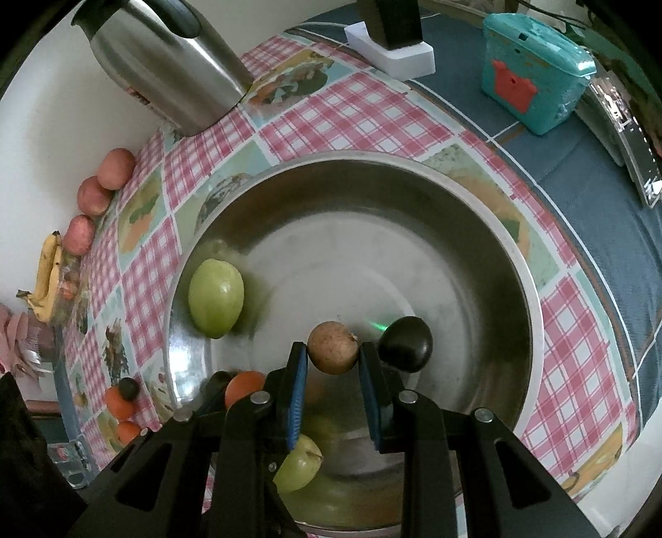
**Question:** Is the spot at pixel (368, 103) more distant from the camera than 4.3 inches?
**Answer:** Yes

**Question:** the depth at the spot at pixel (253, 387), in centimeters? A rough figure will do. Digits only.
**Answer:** 12

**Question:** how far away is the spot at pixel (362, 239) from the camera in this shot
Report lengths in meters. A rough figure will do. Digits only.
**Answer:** 0.15

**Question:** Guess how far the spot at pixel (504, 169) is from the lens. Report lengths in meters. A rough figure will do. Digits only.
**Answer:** 0.13

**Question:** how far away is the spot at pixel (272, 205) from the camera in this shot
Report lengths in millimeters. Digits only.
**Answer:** 163

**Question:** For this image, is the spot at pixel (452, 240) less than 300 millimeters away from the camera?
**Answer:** Yes

